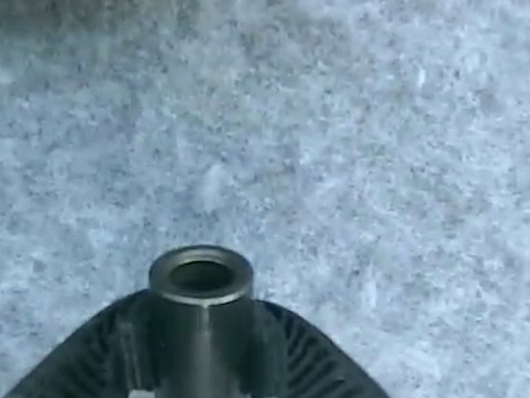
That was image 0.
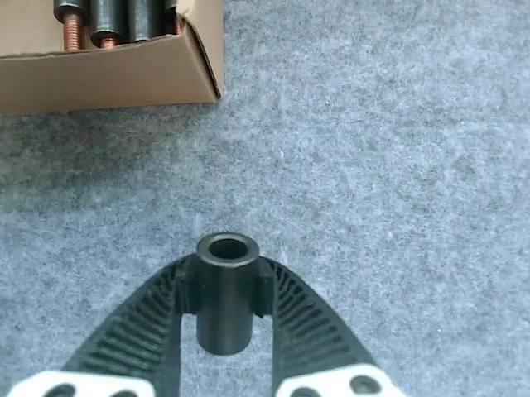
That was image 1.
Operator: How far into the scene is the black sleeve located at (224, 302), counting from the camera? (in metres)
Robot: I'd estimate 0.111 metres.
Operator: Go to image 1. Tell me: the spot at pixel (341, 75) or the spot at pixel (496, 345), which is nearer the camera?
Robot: The spot at pixel (496, 345) is closest.
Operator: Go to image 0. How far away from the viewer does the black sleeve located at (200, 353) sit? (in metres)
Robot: Roughly 0.108 metres from the viewpoint.
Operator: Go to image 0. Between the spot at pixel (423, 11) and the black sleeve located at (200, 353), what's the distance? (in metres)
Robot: roughly 0.089 metres
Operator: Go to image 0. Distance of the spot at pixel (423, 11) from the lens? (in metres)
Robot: I'd estimate 0.140 metres.
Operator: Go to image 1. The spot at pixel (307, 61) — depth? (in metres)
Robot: 0.193 metres, roughly.
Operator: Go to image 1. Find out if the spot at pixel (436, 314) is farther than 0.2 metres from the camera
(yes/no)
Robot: no
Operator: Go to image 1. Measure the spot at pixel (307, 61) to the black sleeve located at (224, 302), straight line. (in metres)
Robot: That's roughly 0.135 metres.
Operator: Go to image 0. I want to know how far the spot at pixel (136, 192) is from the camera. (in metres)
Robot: The camera is 0.144 metres from the spot at pixel (136, 192).
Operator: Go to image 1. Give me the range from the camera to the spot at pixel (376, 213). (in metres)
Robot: 0.176 metres from the camera.
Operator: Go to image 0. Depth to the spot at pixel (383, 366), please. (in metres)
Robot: Approximately 0.144 metres.
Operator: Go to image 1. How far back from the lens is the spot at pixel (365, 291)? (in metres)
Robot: About 0.170 metres from the camera.
